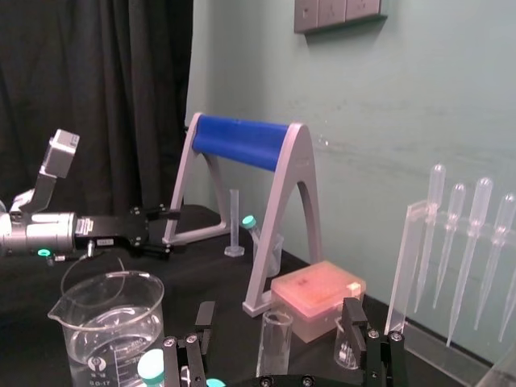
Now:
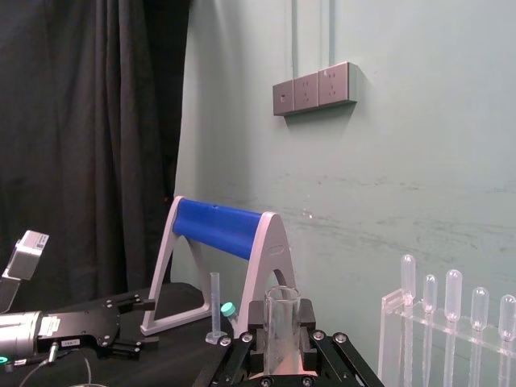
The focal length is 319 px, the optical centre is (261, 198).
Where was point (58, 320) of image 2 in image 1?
[91, 222]
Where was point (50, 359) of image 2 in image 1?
[89, 254]
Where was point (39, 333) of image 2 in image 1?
[76, 231]
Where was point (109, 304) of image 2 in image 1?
[137, 211]
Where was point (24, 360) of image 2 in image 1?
[63, 257]
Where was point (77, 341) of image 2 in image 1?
[111, 241]
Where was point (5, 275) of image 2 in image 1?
[42, 171]
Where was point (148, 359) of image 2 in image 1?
[172, 266]
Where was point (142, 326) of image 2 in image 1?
[164, 239]
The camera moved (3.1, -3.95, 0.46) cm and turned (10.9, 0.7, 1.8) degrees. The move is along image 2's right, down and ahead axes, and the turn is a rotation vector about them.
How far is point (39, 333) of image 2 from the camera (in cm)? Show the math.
Same point in image 1: (76, 231)
Lens distortion: small
With the camera's turn undone = (76, 231) rotated by (-10.9, -0.7, -1.8) degrees = (65, 301)
Shift in y = 301 - 333 = -32 px
Pixels from centre = 301 - 198 = 103 px
Depth = (focal length * move down - pixels from centre * move ahead) / shift = (319 * (-3.95) - 103 * 0.46) / (-32) = (-1260.05 - 47.38) / (-32) = -1307.43 / (-32) = 40.9 cm
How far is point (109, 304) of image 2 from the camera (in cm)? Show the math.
Same point in image 1: (137, 211)
Lens distortion: small
With the camera's turn undone = (137, 211) rotated by (-10.9, -0.7, -1.8) degrees = (130, 277)
Shift in y = 277 - 304 = -27 px
Pixels from centre = 277 - 198 = 79 px
Depth = (focal length * move down - pixels from centre * move ahead) / shift = (319 * (-3.95) - 79 * 0.46) / (-27) = (-1260.05 - 36.34) / (-27) = -1296.39 / (-27) = 48.0 cm
